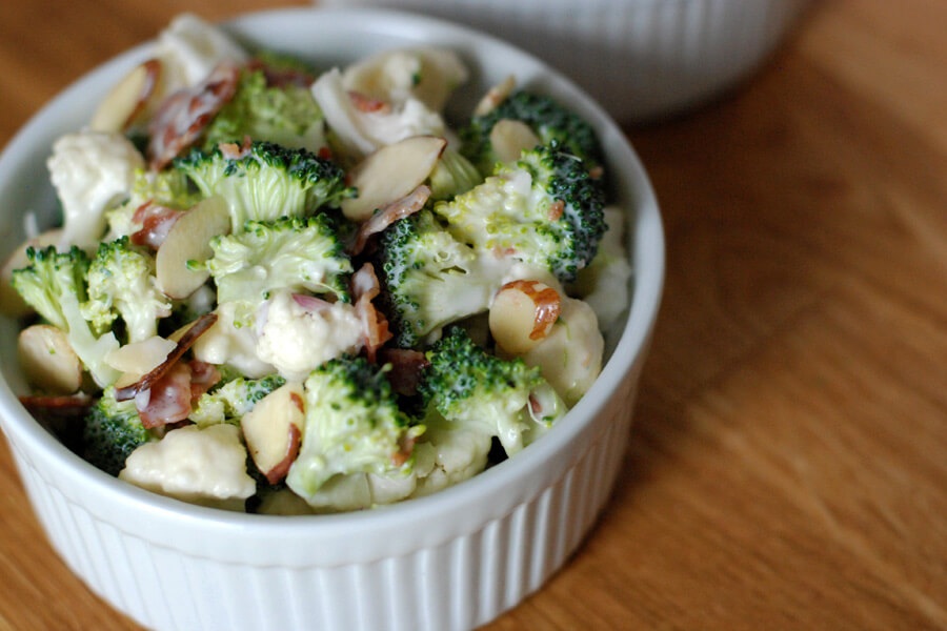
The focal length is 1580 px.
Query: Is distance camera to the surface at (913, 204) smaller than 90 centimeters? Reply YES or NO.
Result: YES
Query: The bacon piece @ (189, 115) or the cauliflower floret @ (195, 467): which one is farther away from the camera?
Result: The bacon piece
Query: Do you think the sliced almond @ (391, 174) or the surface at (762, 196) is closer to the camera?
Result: The sliced almond @ (391, 174)
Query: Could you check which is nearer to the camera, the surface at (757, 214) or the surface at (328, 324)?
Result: The surface at (328, 324)
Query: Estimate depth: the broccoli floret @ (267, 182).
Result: ~27.3 centimeters
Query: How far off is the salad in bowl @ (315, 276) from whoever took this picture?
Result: ~26.3 centimeters
